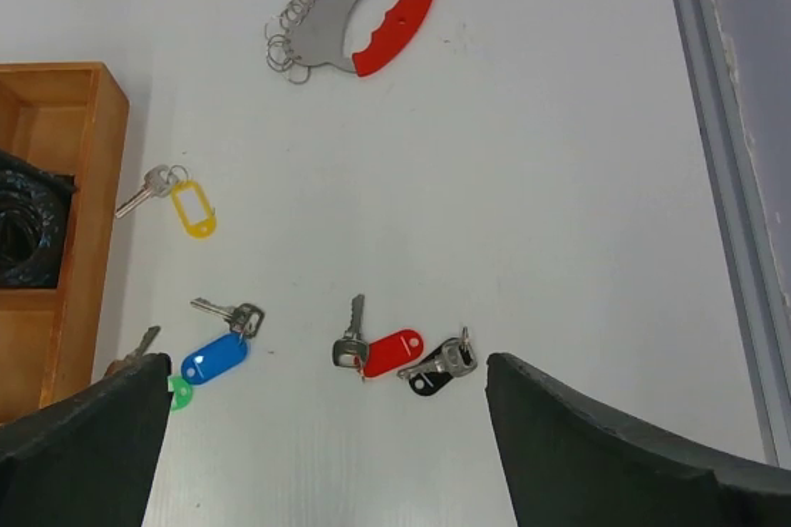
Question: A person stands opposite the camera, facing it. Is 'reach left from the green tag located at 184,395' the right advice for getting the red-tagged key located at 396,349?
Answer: yes

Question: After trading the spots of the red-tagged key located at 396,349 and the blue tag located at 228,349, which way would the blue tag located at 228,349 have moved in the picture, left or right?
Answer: right

